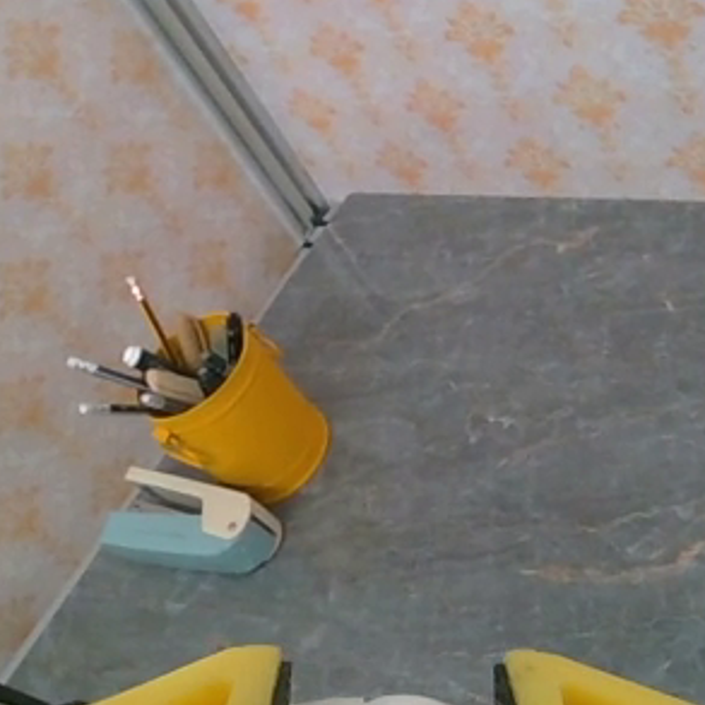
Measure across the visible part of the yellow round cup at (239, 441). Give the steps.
Real size ≈ 8.5 cm
Opposite edges: (209, 472), (294, 387)
Size in pixels = √((294 - 209)² + (472 - 387)²) = 120 px
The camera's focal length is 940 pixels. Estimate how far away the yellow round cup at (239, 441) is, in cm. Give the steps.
Distance from the camera = focal length · real size / size in pixels = 940 · 8.5 / 120 = 66.6 cm
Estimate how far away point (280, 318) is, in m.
0.846
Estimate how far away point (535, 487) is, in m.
0.601
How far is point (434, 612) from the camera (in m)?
0.575
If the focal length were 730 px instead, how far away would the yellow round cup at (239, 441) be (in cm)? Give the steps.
Distance from the camera = focal length · real size / size in pixels = 730 · 8.5 / 120 = 51.7 cm
